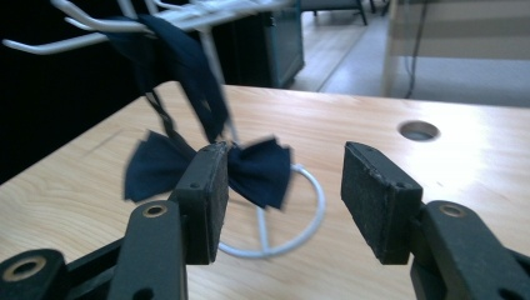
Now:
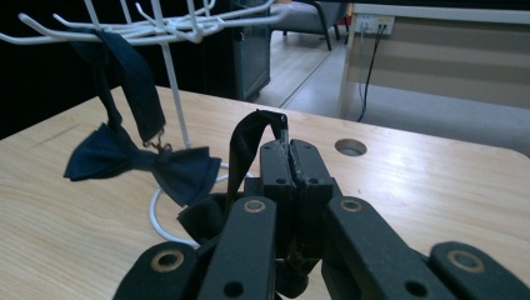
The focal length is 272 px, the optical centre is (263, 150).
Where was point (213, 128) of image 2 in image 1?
[258, 121]
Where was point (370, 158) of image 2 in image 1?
[446, 142]
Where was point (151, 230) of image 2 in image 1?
hidden
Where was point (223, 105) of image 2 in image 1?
[264, 96]
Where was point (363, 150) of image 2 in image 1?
[433, 133]
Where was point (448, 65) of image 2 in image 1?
[517, 21]
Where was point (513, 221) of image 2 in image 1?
out of view
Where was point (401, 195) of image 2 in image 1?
[497, 186]
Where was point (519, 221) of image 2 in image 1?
out of view
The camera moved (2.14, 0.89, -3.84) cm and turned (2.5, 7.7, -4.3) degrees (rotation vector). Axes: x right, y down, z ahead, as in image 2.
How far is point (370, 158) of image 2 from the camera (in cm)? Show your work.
Same point in image 1: (446, 142)
Lens distortion: small
Corrected for the turn = (446, 142) rotated by (-2.5, -7.7, 4.3) degrees = (397, 165)
Shift in x = 397 - 370 = 27 px
Pixels from centre = 397 - 263 = 134 px
Depth = (focal length · move right - pixels from centre · move ahead) / shift = (272 · 2.14 - 134 · (-3.84)) / 27 = (582.08 - (-514.56)) / 27 = 1096.64 / 27 = 40.6 cm
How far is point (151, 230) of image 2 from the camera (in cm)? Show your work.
Same point in image 1: hidden, so can't triangulate
Depth ≈ 30.1 cm
